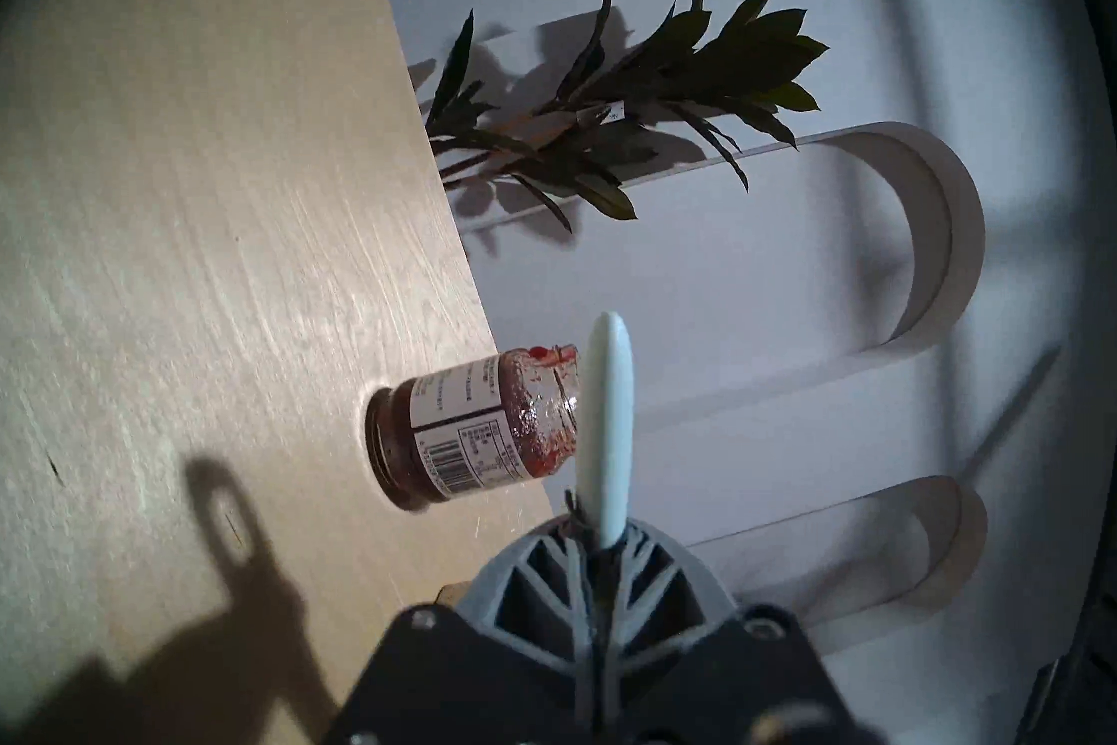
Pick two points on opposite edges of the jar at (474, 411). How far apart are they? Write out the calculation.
Actual size ≈ 5.3 cm
Endpoints: (463, 365), (494, 487)
Size in the image = sqrt((494 - 463)^2 + (487 - 365)^2) = 126 px
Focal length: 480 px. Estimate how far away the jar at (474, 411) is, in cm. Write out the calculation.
Distance = focal length * actual size / size in the image = 480 * 5.3 / 126 = 20.2 cm
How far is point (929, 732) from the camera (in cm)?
258.9
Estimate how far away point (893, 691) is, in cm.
214.1
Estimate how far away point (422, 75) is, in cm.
132.5
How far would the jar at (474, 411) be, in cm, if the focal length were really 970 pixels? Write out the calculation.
Distance = focal length * actual size / size in the image = 970 * 5.3 / 126 = 40.8 cm
